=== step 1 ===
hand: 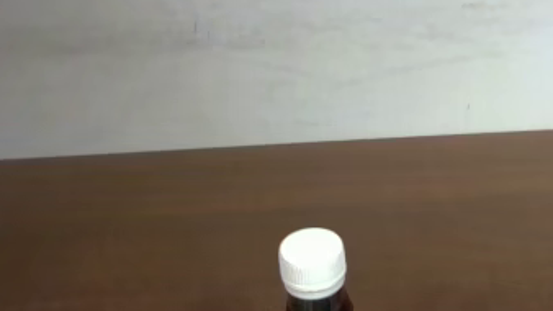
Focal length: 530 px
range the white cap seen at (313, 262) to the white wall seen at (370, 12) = 391 mm.
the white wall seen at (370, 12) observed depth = 562 mm.
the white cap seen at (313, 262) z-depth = 234 mm.
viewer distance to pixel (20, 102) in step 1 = 641 mm.
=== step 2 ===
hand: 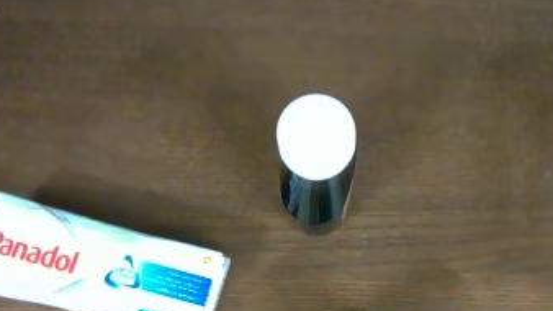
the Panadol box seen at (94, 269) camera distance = 276 mm.
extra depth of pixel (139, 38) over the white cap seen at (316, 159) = 145 mm.
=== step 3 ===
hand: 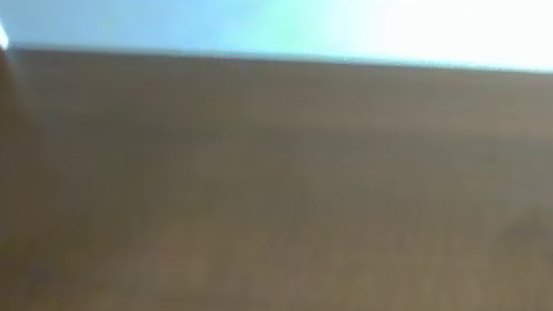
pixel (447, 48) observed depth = 642 mm.
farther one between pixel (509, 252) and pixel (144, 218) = Pixel (144, 218).
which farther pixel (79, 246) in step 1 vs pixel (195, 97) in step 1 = Pixel (195, 97) in step 1.
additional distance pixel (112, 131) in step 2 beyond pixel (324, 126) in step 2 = 130 mm.
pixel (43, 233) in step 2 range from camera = 285 mm.
